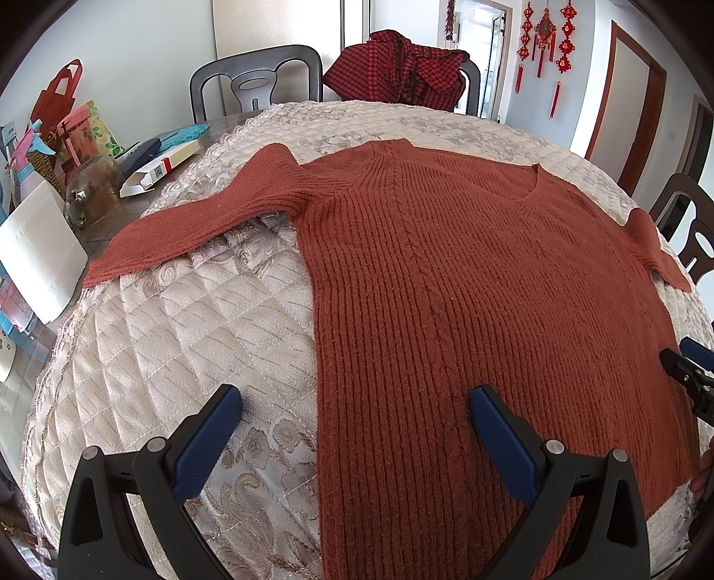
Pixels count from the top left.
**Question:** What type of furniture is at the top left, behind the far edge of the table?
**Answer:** A dark grey chair

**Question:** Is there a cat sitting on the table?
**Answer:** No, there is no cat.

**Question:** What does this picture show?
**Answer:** A rust-red ribbed sweater is spread out on a table with a pale quilted cloth, with black and blue gripper jaws in the foreground and chairs and red hanging decorations in the background.

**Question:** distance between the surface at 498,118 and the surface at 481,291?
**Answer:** approx. 3.82 m

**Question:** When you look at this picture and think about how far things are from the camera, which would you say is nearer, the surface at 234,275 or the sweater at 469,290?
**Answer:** the sweater at 469,290

